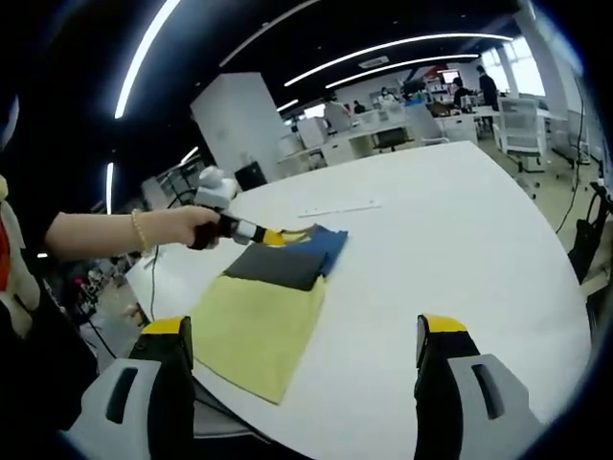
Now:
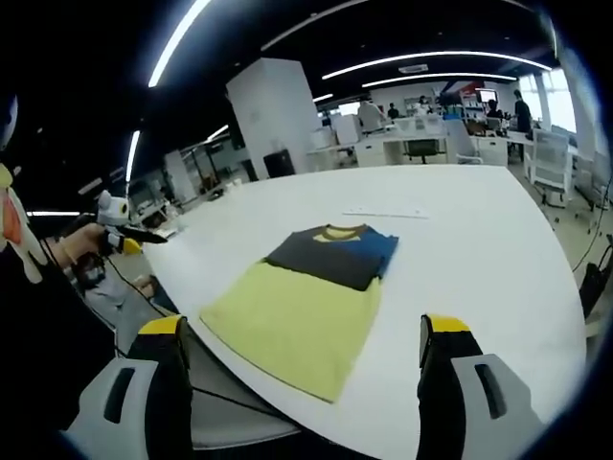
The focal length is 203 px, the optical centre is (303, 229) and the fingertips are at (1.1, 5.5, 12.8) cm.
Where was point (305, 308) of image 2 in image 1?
[255, 313]
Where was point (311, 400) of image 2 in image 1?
[260, 402]
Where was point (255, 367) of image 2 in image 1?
[215, 374]
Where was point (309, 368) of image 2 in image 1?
[258, 371]
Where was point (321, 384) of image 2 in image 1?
[268, 387]
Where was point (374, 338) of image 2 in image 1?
[317, 338]
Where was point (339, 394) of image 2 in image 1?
[283, 395]
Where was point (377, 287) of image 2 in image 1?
[322, 285]
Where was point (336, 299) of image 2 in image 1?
[283, 302]
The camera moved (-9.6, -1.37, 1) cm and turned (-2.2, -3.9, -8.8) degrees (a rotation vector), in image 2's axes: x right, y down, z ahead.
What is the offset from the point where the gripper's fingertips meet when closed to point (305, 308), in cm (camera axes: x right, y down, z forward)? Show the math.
In image 1: (255, 313)
Lens distortion: too large to triangulate
Estimated depth ≈ 37.5 cm
Right of the camera ≈ 0.3 cm
Down from the camera ≈ 15.2 cm
Offset = (right, down, depth) - fingertips = (0.3, 15.2, 37.5) - (1.1, 5.5, 12.8) = (-0.8, 9.7, 24.7) cm
Between the fingers? no
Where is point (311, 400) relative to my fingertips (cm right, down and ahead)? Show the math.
In image 1: (260, 402)
Lens distortion: too large to triangulate
Estimated depth ≈ 20.8 cm
Right of the camera ≈ 1.2 cm
Down from the camera ≈ 23.6 cm
Offset = (right, down, depth) - fingertips = (1.2, 23.6, 20.8) - (1.1, 5.5, 12.8) = (0.1, 18.1, 8.0) cm
Between the fingers? no
